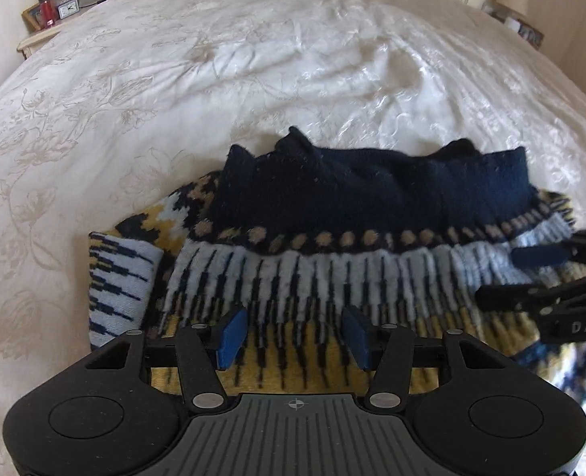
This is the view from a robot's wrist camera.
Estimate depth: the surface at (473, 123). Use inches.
11.9 in
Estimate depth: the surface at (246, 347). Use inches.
5.9 in
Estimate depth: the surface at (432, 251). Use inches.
7.2 in
